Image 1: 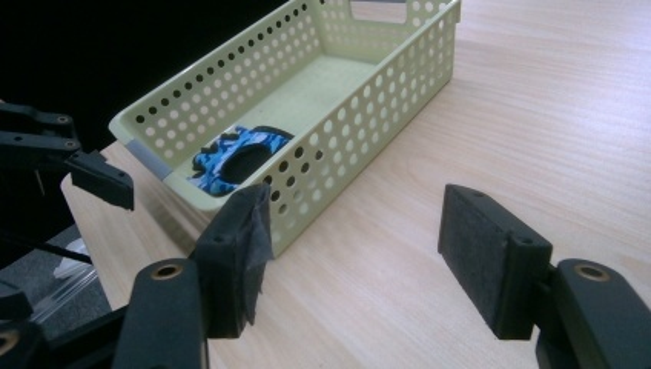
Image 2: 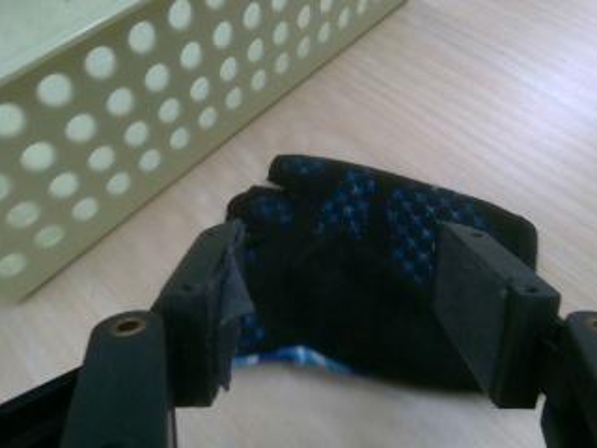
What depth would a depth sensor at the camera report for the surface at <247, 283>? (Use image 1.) about 0.078 m
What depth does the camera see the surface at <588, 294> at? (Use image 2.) about 0.152 m
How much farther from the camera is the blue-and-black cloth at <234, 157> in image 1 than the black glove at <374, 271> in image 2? 0.175 m
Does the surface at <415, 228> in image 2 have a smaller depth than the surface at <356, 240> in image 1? yes
